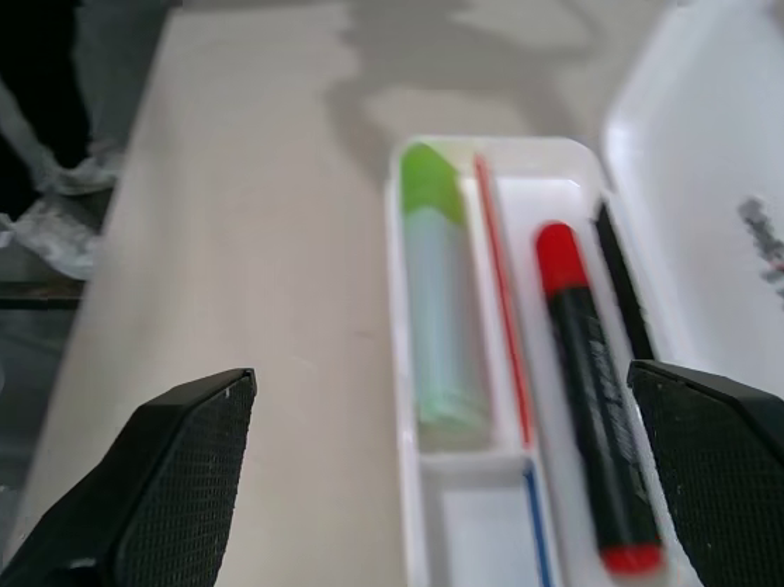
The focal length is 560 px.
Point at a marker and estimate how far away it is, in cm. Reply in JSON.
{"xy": [630, 551], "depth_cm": 16.4}
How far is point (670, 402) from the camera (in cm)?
9.1
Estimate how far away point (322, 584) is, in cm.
16.6
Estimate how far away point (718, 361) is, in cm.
18.3
